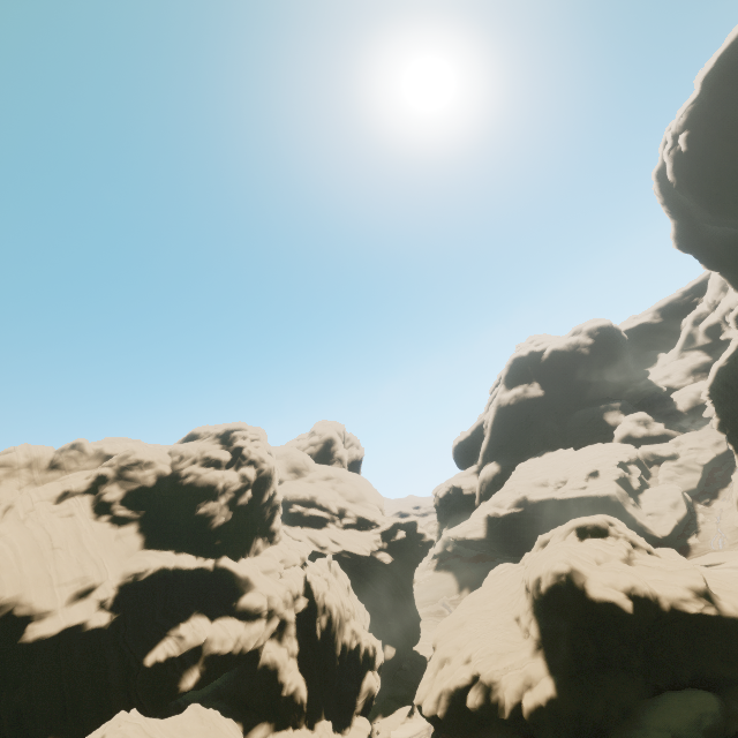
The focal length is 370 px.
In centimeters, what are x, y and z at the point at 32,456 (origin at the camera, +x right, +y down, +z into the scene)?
(-3712, 961, 4075)

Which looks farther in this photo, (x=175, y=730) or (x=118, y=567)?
(x=118, y=567)

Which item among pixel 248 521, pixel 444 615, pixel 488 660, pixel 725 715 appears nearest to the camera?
pixel 725 715

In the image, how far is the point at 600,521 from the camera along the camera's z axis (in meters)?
33.3

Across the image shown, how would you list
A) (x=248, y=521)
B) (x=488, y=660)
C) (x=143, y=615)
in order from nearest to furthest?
(x=488, y=660), (x=143, y=615), (x=248, y=521)

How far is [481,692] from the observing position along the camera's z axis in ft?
91.5

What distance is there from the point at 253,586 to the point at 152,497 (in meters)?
15.7

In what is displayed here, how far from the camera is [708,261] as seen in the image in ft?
138

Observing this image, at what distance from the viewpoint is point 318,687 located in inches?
1332

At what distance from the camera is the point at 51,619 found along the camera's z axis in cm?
2734

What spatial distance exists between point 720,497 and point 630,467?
11.5m

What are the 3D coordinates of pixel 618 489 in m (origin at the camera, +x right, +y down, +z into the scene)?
(39.35, 18.99, 58.16)

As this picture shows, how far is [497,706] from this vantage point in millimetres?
26516

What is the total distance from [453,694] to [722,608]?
68.4ft

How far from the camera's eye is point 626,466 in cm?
6381

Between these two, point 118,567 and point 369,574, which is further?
point 369,574

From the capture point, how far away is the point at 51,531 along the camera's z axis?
33500mm

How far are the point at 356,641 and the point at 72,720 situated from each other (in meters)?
24.4

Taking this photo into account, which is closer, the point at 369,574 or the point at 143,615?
the point at 143,615

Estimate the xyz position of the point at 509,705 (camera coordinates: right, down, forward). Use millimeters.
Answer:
(9676, 23215, 25484)

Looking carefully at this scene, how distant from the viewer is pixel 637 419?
77.6 m

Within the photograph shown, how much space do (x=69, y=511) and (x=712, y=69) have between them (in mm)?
73435

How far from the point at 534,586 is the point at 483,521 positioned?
44.1 meters
